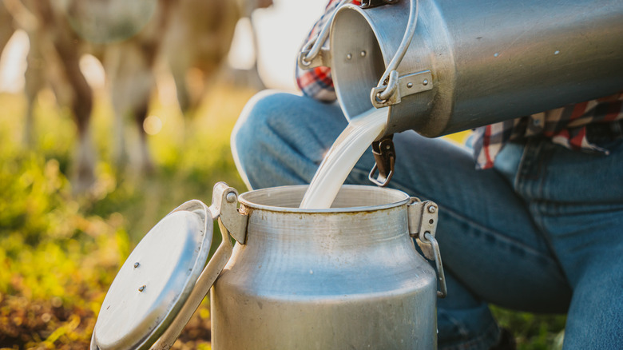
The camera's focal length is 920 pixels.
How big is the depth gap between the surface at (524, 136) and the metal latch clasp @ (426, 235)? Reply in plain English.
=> Relative to the metal latch clasp @ (426, 235), the surface at (524, 136) is further back by 17.5 centimeters.
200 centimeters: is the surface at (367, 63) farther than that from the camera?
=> No
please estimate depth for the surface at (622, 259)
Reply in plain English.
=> The distance between the camera and the surface at (622, 259) comes out to 102.8 centimeters.
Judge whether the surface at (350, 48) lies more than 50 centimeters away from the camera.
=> Yes
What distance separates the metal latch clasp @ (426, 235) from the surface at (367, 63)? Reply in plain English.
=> The Euclidean distance from the metal latch clasp @ (426, 235) to the surface at (367, 63) measures 22.9 centimeters.
